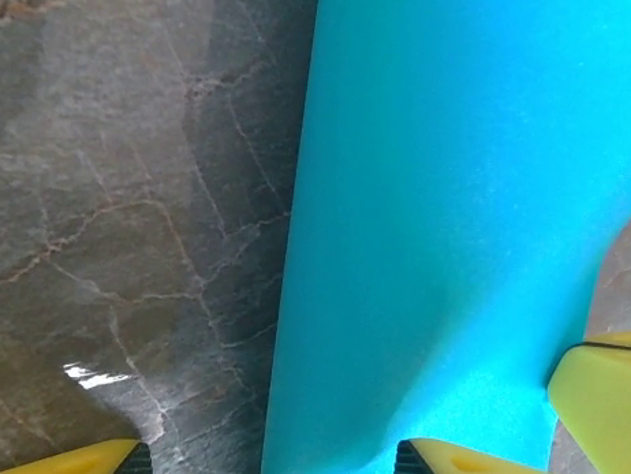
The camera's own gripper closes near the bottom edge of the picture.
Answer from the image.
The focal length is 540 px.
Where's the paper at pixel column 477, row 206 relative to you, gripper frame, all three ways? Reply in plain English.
From the current fingertip position, the paper at pixel column 477, row 206 is reached by moving 33 mm right, 42 mm up and 14 mm forward.
